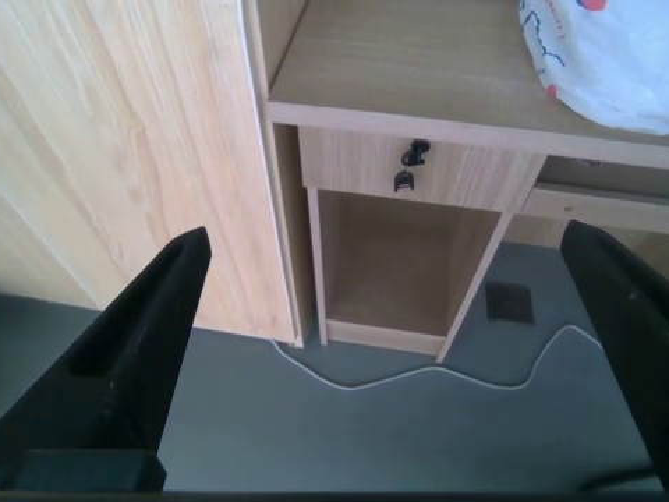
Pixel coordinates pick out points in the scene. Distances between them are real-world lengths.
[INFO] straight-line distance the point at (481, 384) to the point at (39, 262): 99.3 centimeters
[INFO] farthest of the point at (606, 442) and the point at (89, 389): the point at (606, 442)
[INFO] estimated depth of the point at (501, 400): 106.6 centimeters
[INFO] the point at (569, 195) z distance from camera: 58.9 centimeters
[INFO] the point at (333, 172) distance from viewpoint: 61.8 centimeters
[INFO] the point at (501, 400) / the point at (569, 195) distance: 64.1 centimeters
